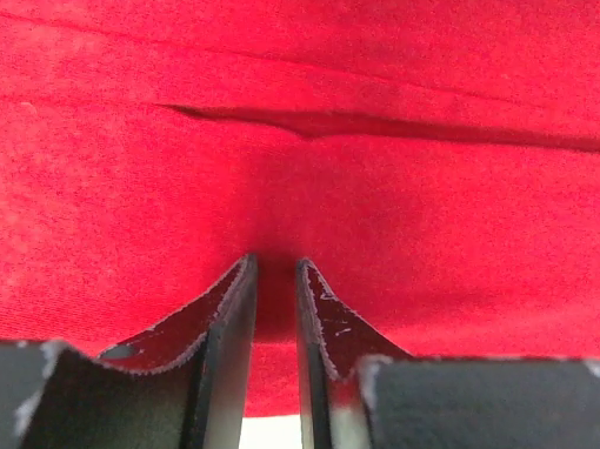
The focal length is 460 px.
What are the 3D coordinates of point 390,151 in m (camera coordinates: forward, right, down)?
(0.139, 0.027, -0.022)

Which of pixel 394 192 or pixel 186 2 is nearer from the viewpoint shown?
pixel 186 2

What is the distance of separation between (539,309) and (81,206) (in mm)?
158

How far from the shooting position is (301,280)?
0.12 meters

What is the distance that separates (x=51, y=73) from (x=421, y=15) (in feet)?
0.33

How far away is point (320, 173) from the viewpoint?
0.14 m

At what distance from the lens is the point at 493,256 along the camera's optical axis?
0.15 metres

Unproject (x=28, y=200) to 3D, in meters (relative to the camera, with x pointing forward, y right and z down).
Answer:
(0.129, -0.077, -0.007)

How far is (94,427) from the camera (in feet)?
0.13

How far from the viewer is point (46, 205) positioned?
0.426 feet

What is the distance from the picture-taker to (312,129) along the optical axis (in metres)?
0.14

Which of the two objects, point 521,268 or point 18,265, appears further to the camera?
point 521,268

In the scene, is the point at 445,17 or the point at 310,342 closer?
the point at 310,342

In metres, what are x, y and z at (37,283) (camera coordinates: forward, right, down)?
(0.136, -0.079, 0.018)

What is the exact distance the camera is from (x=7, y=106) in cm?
12.1

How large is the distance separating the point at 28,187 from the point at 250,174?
2.46 inches

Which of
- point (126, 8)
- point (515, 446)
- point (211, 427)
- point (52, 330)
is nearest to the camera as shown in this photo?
point (515, 446)

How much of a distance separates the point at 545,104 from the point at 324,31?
7.2cm

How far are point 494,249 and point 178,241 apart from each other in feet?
0.34

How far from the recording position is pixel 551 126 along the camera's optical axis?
143mm

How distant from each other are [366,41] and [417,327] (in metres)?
0.10

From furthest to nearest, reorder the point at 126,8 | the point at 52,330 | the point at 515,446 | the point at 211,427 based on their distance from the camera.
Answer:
1. the point at 52,330
2. the point at 126,8
3. the point at 211,427
4. the point at 515,446

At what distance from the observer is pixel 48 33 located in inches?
4.53
